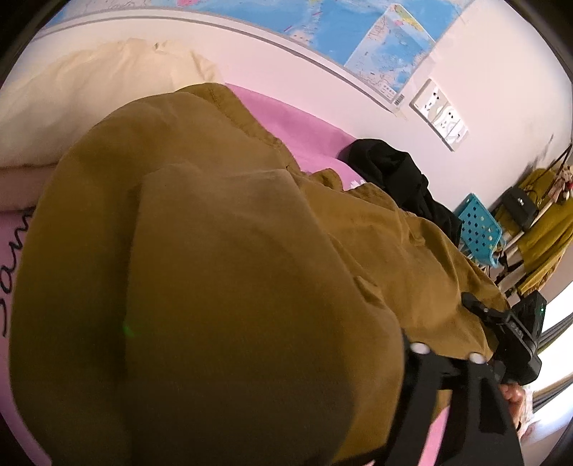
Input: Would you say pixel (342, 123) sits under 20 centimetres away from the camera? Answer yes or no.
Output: No
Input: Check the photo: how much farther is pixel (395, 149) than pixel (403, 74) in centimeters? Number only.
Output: 12.7
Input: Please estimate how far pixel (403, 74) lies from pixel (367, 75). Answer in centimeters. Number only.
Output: 8.2
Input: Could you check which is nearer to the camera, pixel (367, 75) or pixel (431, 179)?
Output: pixel (367, 75)
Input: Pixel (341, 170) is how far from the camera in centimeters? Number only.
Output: 33.2
